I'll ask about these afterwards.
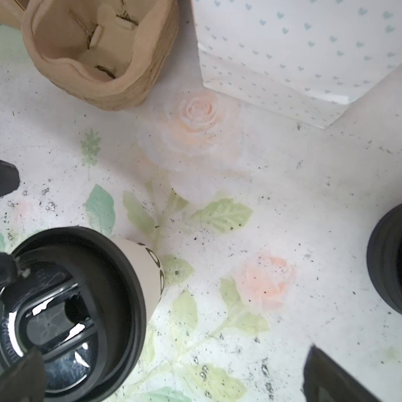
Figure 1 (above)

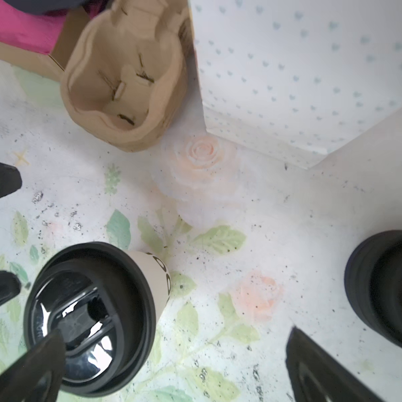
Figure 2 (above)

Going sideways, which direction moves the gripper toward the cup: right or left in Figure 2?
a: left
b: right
a
